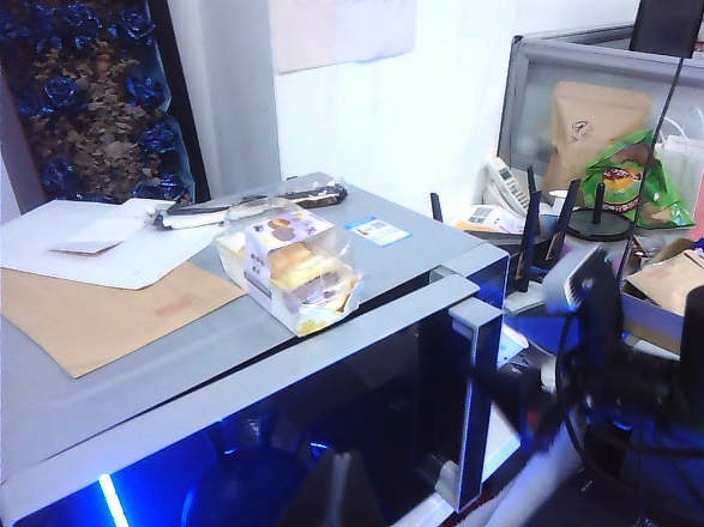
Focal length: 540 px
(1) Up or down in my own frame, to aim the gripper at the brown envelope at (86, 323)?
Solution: down
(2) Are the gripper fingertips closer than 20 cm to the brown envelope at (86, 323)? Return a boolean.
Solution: false
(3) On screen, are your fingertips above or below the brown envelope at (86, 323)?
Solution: below
